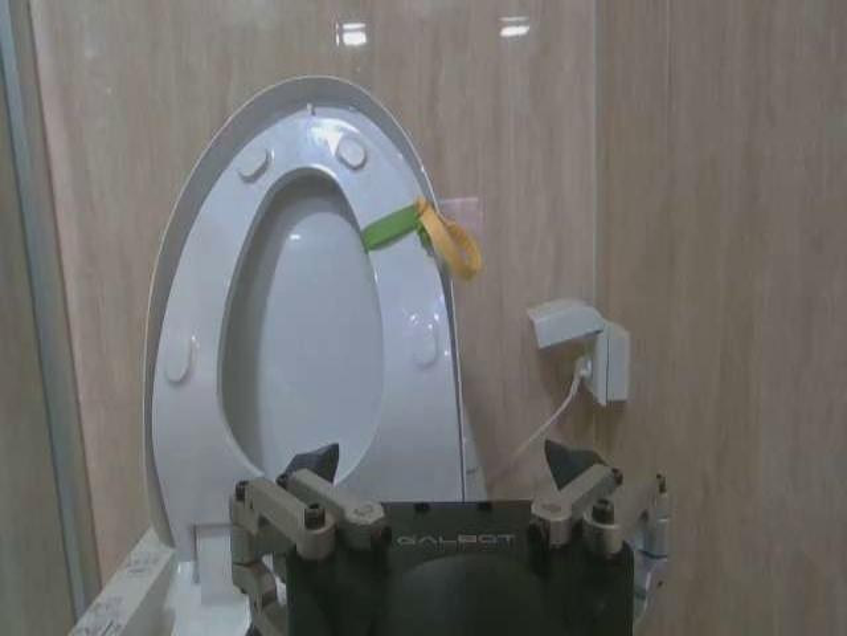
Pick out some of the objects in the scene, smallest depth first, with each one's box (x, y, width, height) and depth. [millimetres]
1. green and yellow strap: [361, 199, 121, 81]; 518 mm
2. white toilet: [144, 77, 340, 556]; 591 mm
3. white wall socket box: [527, 298, 103, 107]; 722 mm

